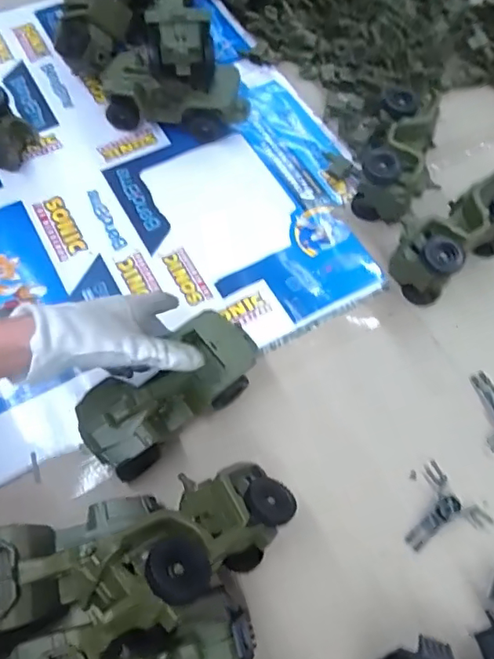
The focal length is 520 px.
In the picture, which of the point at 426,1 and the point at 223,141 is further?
the point at 426,1

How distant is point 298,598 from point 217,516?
13.7 centimetres

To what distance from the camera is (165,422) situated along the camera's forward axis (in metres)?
0.512

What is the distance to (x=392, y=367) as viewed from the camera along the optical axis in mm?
575

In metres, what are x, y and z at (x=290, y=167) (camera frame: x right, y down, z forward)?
(0.058, -0.217, 0.697)

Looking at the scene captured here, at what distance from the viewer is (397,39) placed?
0.702 metres

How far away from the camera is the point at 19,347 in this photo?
15.34 inches

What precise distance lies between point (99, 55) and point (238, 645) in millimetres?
700

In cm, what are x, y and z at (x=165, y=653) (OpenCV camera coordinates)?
(-6.1, 24.0, 38.5)

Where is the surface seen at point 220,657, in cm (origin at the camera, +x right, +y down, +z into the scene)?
(-2.0, 25.0, 39.6)

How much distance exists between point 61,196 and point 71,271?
112 millimetres

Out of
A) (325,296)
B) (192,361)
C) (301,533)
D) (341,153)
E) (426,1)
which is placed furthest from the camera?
(426,1)

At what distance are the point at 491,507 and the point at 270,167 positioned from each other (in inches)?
18.71

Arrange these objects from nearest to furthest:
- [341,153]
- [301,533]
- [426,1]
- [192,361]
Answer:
1. [192,361]
2. [301,533]
3. [341,153]
4. [426,1]

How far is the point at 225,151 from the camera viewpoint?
0.689 meters

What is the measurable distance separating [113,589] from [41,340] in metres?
0.182

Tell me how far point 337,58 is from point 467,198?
300 mm

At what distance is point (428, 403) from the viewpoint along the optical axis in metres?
0.560

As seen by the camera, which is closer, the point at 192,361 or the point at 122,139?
the point at 192,361

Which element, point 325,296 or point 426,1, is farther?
point 426,1

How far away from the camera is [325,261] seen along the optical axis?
2.077 feet

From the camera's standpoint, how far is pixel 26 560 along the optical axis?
1.398 ft

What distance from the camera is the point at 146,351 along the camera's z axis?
43.3 centimetres
